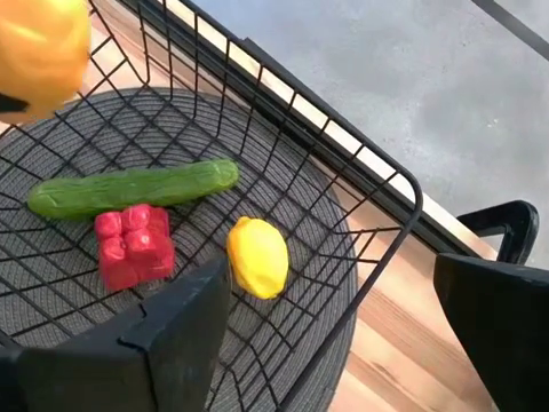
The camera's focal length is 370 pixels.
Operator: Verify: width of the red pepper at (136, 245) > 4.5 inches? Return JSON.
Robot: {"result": false}
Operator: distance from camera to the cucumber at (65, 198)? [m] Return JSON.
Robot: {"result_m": 0.293}
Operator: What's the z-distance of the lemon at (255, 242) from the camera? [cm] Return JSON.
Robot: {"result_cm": 30.2}
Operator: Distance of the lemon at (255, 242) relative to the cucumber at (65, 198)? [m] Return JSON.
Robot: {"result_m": 0.155}
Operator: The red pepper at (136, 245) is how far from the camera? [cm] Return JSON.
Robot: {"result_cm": 26.7}
